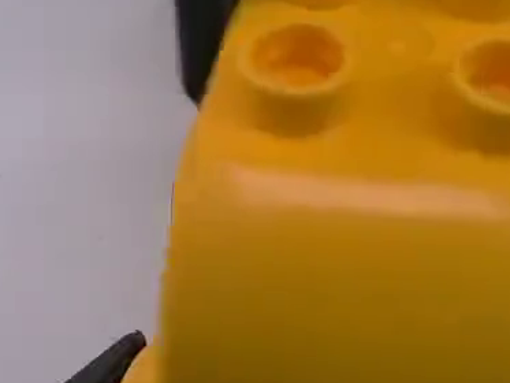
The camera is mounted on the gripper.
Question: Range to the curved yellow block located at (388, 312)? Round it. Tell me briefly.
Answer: 4 cm or so.

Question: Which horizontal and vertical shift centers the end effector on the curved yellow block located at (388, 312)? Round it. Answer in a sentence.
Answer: 0 cm to the right and 5 cm up should do it.

